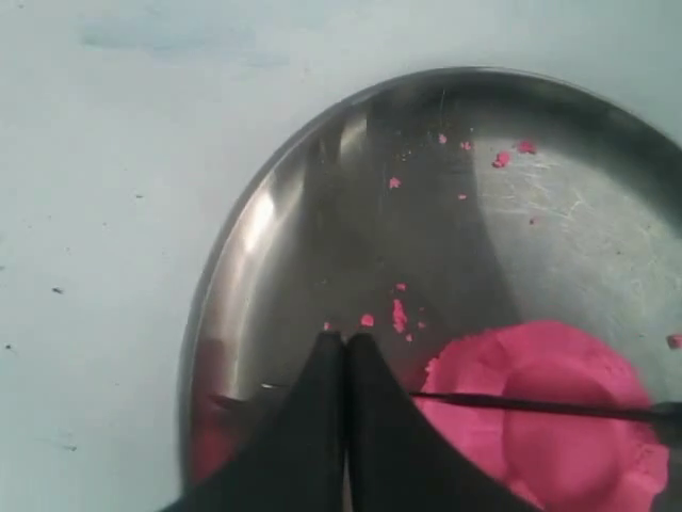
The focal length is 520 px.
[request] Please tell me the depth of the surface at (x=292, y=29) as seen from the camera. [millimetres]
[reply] around 228 millimetres
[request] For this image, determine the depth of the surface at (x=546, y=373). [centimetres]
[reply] around 16.3 centimetres
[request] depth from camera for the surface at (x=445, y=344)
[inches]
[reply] around 7.5 inches
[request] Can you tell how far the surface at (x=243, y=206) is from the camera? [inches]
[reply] around 6.9 inches
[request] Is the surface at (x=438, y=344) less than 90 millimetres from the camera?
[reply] no
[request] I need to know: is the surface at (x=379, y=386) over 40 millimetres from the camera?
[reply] yes
